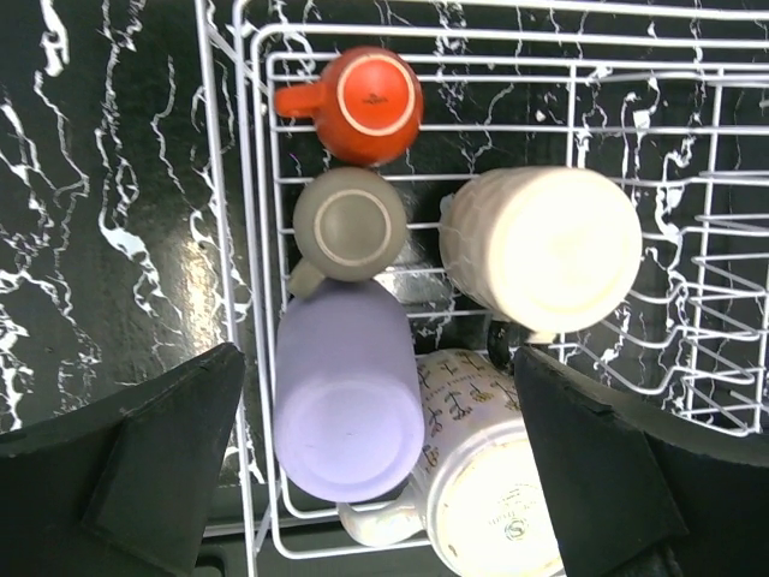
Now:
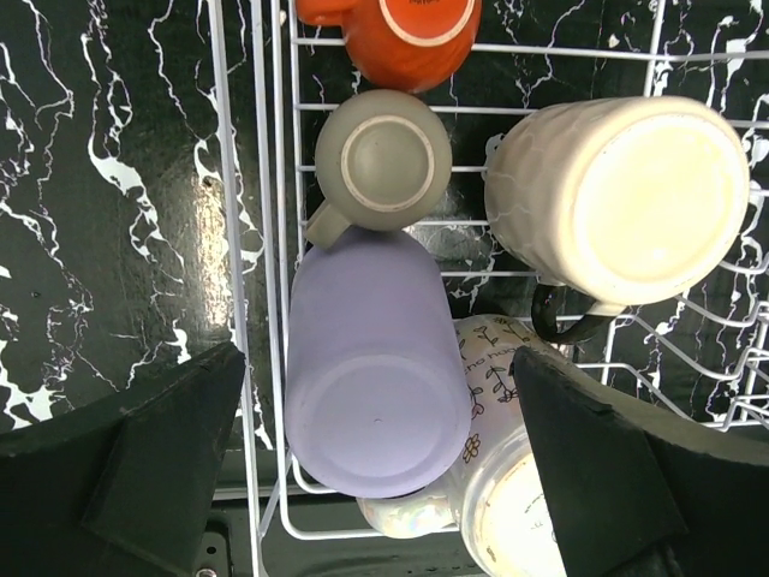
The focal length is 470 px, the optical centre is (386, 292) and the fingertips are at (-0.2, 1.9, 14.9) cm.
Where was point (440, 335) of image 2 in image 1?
[398, 365]
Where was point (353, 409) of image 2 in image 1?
[329, 426]
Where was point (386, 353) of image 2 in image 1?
[354, 379]
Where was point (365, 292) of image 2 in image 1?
[337, 333]
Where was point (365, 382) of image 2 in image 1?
[338, 404]
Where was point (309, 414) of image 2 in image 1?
[293, 433]
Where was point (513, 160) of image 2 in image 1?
[459, 217]
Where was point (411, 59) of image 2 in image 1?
[367, 144]
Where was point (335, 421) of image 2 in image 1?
[315, 437]
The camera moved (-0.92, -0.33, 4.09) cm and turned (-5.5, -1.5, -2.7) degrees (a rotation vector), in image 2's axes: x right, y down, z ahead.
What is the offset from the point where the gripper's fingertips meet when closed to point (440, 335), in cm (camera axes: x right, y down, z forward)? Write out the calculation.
Same point in image 1: (398, 365)
Lens distortion: small
Without the rotation = (398, 365) rotated by (5.5, 1.5, 2.7) degrees = (408, 320)
Parallax in x = 408 - 440 = -32 px
Pixels from centre = 408 - 386 = 22 px
Depth = (focal length * move right - pixels from centre * move ahead) / parallax = (470 * (-0.92) - 22 * 4.09) / (-32) = (-432.4 - 89.98) / (-32) = -522.38 / (-32) = 16.3 cm
Right of the camera = (x - centre x) * depth / focal length = (440 - 386) * 16.3 / 470 = 1.9 cm
Down from the camera = (y - centre y) * depth / focal length = (335 - 292) * 16.3 / 470 = 1.5 cm
Offset = (right, down, depth) - fingertips = (1.9, 1.5, 16.3) - (-0.2, 1.9, 14.9) = (2.1, -0.4, 1.4) cm
Is that point where the fingertips would close? maybe
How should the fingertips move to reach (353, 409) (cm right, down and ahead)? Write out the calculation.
Same point in image 1: (329, 426)
Lens distortion: small
Without the rotation = (329, 426) rotated by (5.5, 1.5, 2.7) degrees = (338, 376)
Parallax in y = 376 - 409 = -33 px
Pixels from centre = 376 - 292 = 84 px
Depth = (focal length * move down - pixels from centre * move ahead) / parallax = (470 * (-0.33) - 84 * 4.09) / (-33) = (-155.1 - 343.56) / (-33) = -498.66 / (-33) = 15.1 cm
Right of the camera = (x - centre x) * depth / focal length = (353 - 386) * 15.1 / 470 = -1.1 cm
Down from the camera = (y - centre y) * depth / focal length = (409 - 292) * 15.1 / 470 = 3.8 cm
Offset = (right, down, depth) - fingertips = (-1.1, 3.8, 15.1) - (-0.2, 1.9, 14.9) = (-0.9, 1.9, 0.2) cm
Is that point where the fingertips would close? maybe
